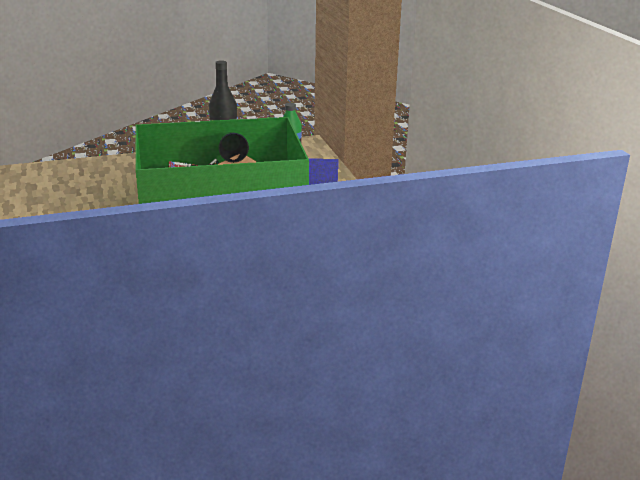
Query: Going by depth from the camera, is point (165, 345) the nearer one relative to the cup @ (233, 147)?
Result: Yes.
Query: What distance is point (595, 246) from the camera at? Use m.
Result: 1.20 m.
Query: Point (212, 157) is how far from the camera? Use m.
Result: 2.19 m.
